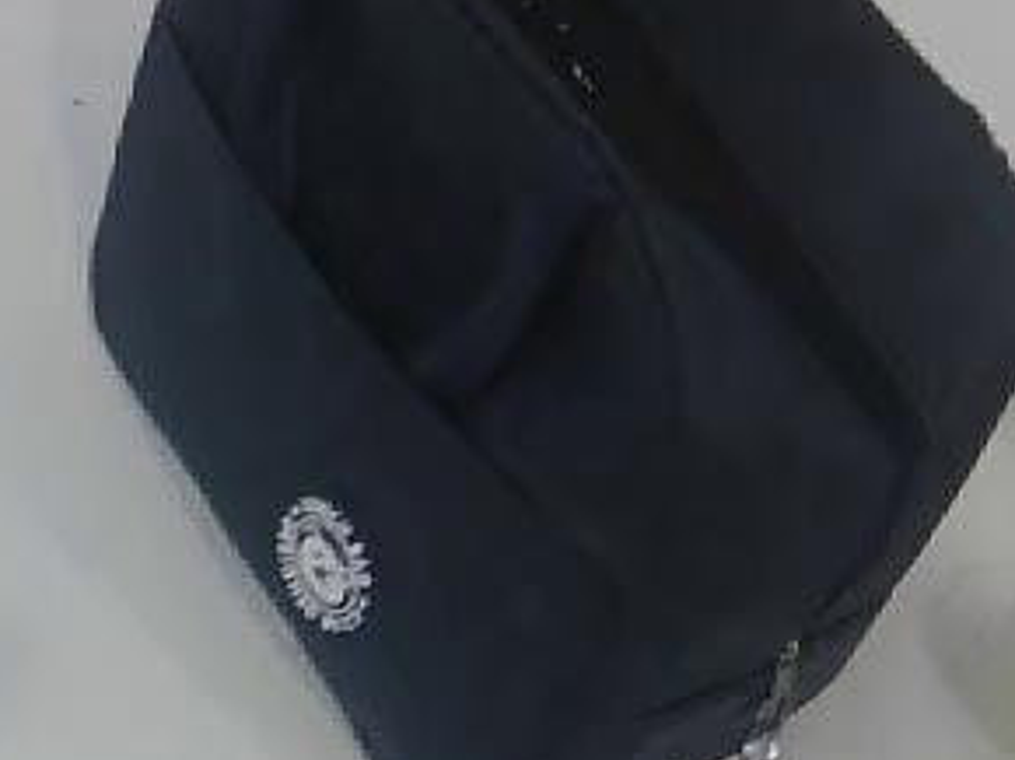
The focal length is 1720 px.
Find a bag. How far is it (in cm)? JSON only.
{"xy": [568, 285], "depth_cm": 34.1}
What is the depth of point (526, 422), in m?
0.36
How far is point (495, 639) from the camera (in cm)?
38.5
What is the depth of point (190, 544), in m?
0.48
